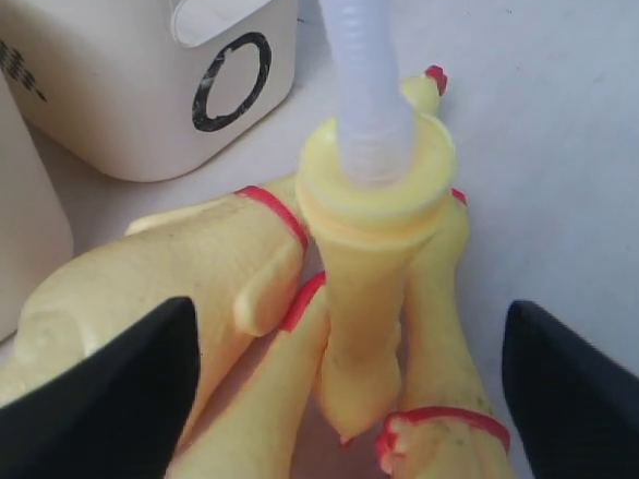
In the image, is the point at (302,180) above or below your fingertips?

The point at (302,180) appears above the fingertips in the image.

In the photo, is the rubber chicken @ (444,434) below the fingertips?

Yes.

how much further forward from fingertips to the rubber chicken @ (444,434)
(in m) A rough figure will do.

The rubber chicken @ (444,434): 0.04 m.

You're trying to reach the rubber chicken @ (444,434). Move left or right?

Right.

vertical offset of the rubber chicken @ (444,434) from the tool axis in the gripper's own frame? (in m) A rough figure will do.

Nudge it 0.07 m down.

